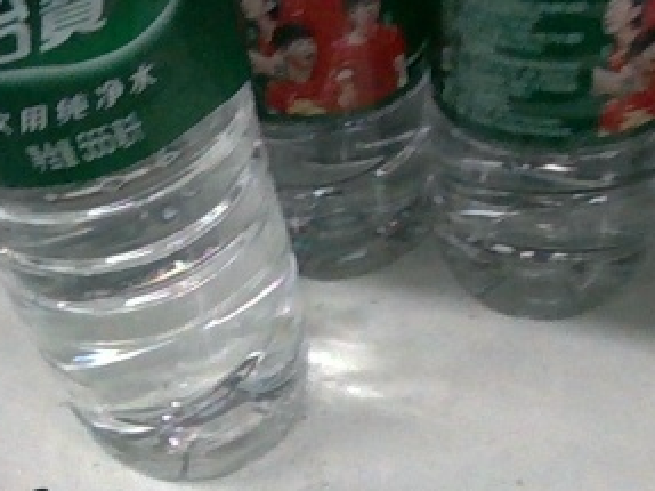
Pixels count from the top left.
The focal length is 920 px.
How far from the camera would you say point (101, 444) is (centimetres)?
23.3 cm

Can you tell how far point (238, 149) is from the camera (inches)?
7.1 in

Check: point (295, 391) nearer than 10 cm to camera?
no

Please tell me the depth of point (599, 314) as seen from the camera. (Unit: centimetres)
25.9 cm

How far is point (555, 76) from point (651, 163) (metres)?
0.043 m

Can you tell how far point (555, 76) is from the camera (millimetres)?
205 mm

